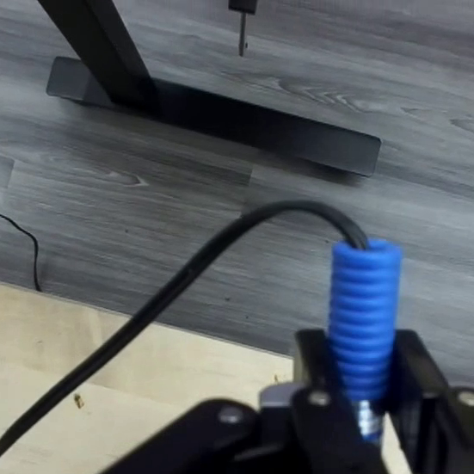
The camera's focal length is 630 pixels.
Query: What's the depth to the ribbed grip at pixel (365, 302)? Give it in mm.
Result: Maybe 155 mm.
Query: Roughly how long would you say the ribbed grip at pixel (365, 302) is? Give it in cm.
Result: About 3.9 cm, I think.
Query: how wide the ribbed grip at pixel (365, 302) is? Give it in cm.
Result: About 1.6 cm.
